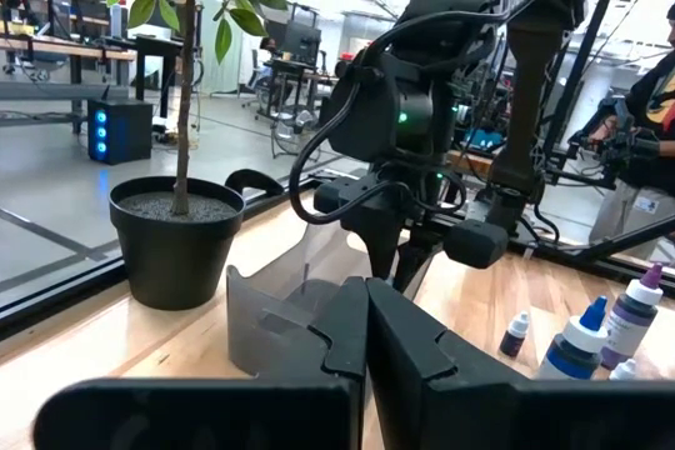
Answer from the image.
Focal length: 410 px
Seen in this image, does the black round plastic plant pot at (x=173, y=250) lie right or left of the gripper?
Left

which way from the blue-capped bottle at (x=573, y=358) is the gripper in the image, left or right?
Left

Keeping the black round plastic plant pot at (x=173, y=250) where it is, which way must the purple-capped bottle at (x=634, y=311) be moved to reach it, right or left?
Left

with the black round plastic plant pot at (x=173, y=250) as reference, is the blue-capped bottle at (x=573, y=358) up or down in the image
Down

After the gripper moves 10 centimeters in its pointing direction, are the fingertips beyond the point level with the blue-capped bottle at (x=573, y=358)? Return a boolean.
False

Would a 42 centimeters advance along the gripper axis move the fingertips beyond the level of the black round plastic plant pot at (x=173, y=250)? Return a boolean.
True

